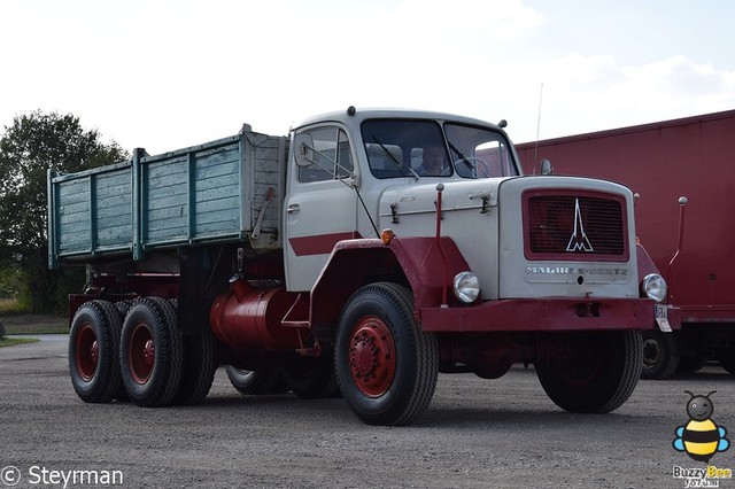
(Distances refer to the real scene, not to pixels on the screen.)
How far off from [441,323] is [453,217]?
110 cm

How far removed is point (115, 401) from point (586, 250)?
21.6 feet

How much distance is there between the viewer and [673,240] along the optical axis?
1603 centimetres

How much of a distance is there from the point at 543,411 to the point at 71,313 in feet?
21.1

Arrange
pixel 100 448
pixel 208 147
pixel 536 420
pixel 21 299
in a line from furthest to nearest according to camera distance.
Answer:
pixel 21 299, pixel 208 147, pixel 536 420, pixel 100 448

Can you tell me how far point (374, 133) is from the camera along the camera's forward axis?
1073 centimetres

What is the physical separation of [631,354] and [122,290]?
677 cm

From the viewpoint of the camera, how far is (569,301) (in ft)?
30.3

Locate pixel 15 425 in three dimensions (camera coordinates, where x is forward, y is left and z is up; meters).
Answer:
(10.29, 3.09, -1.59)

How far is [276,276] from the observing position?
11945mm

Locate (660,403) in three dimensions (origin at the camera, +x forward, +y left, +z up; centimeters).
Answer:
(1222, -306, -166)

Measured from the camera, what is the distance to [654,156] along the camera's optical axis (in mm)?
16234

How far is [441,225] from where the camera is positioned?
9758 millimetres

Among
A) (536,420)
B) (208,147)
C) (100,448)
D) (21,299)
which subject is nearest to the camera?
(100,448)

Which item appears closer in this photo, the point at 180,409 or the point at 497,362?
the point at 497,362

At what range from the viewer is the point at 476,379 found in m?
16.8

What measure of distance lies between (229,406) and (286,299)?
68.8 inches

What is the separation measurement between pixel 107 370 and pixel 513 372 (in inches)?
289

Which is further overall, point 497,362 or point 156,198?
point 156,198

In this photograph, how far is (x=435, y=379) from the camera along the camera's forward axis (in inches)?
369

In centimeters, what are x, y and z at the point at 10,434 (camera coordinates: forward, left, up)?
(952, 290, -154)

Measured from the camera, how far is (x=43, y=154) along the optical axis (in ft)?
228
